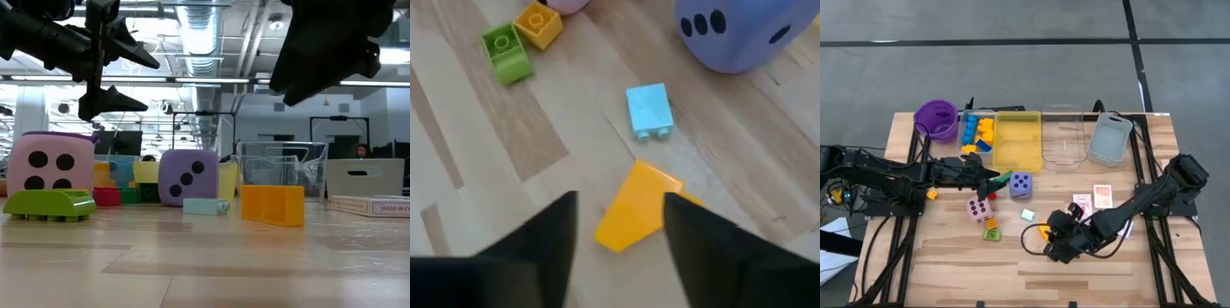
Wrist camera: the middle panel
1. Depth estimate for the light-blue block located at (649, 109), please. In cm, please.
22.6 centimetres
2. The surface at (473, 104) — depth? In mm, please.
252 millimetres
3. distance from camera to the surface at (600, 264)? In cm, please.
20.3 centimetres
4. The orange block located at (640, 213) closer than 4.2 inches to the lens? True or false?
false
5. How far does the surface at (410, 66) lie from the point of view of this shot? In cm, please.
27.1 centimetres
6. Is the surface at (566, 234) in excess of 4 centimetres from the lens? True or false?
true
